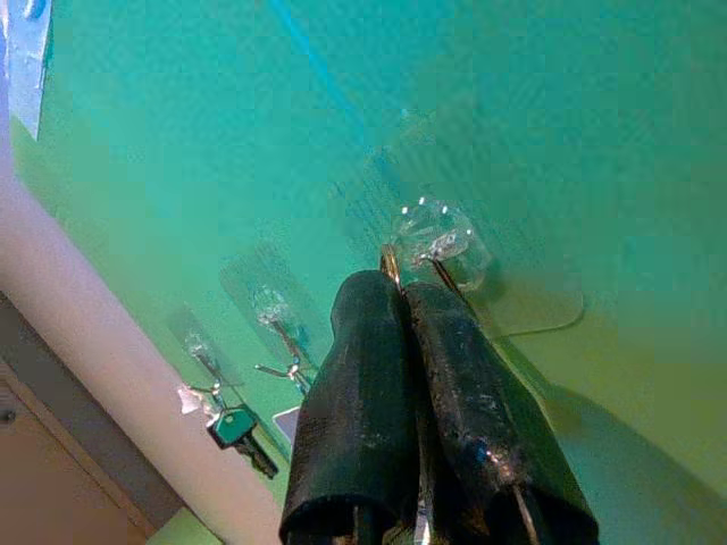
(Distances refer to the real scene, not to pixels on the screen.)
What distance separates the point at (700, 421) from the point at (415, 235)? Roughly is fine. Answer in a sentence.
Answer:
The actual distance between the point at (700, 421) and the point at (415, 235) is close to 7cm.
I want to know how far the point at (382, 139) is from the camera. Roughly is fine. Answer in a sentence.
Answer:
The distance between the lens and the point at (382, 139) is 10cm.
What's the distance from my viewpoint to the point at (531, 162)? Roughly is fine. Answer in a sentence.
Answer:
The range from the camera to the point at (531, 162) is 9cm.
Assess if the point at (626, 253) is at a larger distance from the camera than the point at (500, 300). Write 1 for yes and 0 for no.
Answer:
0
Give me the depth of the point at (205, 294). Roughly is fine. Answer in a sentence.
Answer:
The camera sees the point at (205, 294) at a depth of 22cm.
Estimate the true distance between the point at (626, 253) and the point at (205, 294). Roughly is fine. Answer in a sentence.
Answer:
In the real scene, the point at (626, 253) and the point at (205, 294) are separated by 19cm, point to point.
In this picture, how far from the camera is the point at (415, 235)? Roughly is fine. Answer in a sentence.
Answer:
Relative to the camera, the point at (415, 235) sits at a depth of 11cm.
